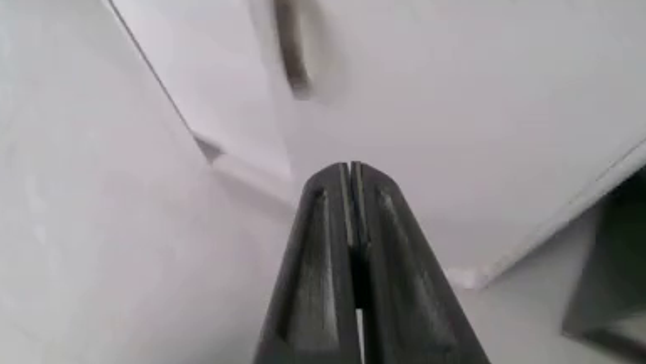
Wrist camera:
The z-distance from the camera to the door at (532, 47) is 35.0 cm.
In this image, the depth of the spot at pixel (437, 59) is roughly 40.8 cm.
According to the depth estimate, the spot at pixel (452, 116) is 47.1 cm from the camera.
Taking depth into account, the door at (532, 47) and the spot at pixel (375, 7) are 10.9 cm apart.
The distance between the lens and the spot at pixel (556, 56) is 34.5 cm.
